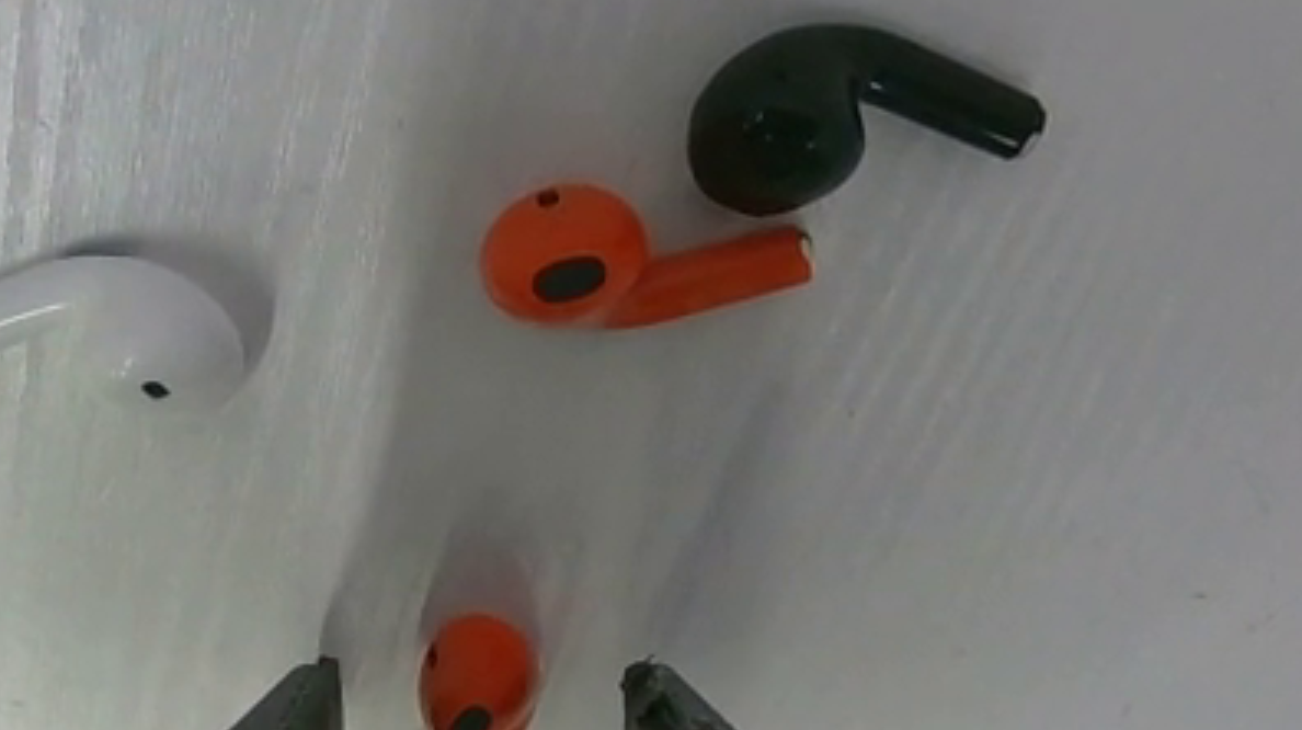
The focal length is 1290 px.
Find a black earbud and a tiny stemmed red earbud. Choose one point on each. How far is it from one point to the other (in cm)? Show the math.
Black earbud: pixel (774, 120), depth ≈ 11.3 cm
Tiny stemmed red earbud: pixel (570, 261), depth ≈ 11.3 cm
Offset in the image plane ≈ 2.2 cm
Depth offset = 11.3 - 11.3 = 0.0 cm
Straight-line distance = sqrt(offset in the image plane^2 + depth offset^2) = sqrt(2.2^2 + 0.0^2) = 2.2 cm
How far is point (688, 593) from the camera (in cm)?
14.9
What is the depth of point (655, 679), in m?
0.14
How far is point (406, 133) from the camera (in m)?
0.12
